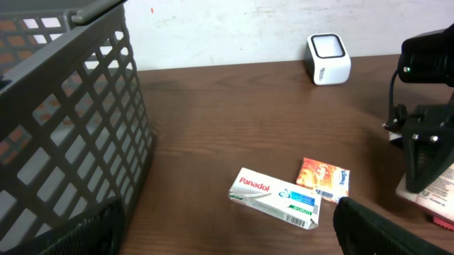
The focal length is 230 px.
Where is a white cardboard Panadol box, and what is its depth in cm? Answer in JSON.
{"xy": [282, 199], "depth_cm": 33.0}
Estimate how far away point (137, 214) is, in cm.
35.2
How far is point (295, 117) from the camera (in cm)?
49.0
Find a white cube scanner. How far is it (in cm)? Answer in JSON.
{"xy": [327, 59], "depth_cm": 53.6}
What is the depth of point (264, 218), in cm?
33.8
